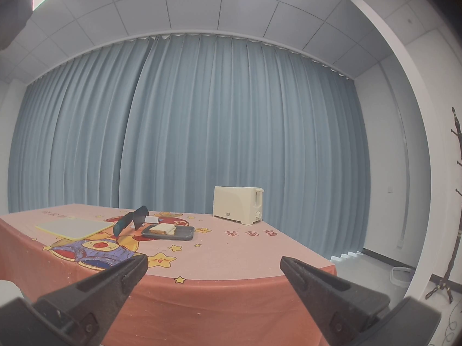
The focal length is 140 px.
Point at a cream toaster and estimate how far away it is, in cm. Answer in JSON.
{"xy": [236, 203], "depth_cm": 62.3}
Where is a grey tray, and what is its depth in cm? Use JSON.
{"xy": [183, 232], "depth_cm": 42.2}
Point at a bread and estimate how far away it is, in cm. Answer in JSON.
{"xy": [163, 228], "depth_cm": 40.7}
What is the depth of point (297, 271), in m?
0.079
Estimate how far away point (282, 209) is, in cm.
134.6
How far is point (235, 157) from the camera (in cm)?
129.4
